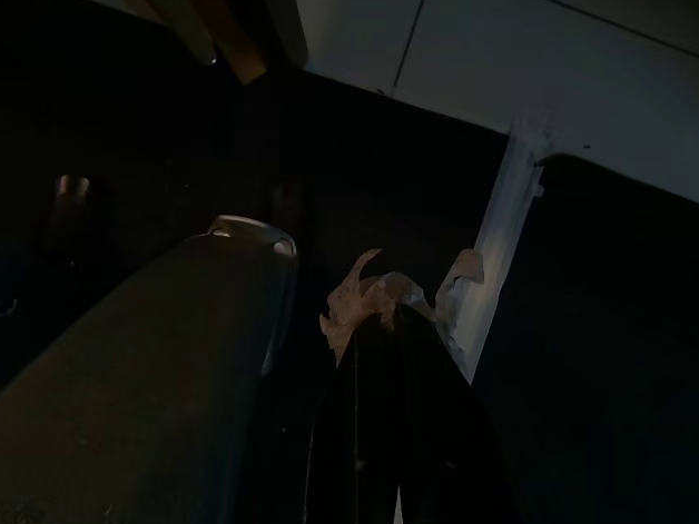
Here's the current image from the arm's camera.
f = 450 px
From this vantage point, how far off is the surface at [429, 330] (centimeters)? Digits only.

9.0

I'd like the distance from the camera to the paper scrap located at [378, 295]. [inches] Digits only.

4.3

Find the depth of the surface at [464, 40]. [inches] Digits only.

22.9

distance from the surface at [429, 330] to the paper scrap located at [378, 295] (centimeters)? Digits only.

2.3

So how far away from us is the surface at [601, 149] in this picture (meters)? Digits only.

0.599

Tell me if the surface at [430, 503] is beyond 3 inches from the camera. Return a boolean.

false

